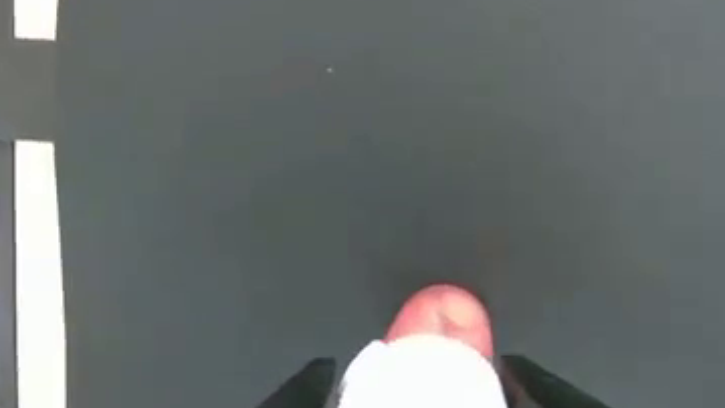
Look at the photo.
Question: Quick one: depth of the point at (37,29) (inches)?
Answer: 6.5 in

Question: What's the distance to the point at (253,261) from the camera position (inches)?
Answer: 6.3 in

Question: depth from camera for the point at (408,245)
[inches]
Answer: 6.0 in

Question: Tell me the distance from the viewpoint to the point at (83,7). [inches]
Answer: 6.4 in

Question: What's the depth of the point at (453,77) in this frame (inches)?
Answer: 5.8 in

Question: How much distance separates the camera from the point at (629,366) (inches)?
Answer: 5.7 in

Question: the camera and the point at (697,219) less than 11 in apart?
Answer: Yep

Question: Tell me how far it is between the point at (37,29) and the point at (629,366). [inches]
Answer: 6.4 in

